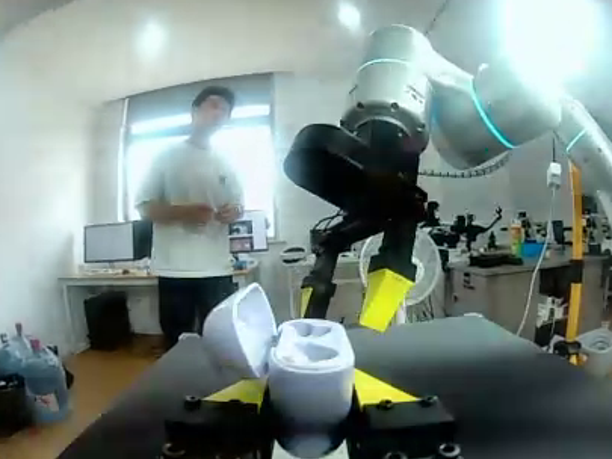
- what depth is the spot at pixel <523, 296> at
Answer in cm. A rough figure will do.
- That's 134 centimeters.
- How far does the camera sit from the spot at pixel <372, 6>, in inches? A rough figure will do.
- 78 inches.
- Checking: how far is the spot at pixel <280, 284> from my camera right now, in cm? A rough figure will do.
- Depth: 266 centimeters.
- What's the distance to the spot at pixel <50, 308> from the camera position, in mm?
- It's 1937 millimeters away.
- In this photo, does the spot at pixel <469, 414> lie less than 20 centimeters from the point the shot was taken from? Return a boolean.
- False
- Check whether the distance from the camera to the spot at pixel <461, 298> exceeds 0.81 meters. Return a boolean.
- True
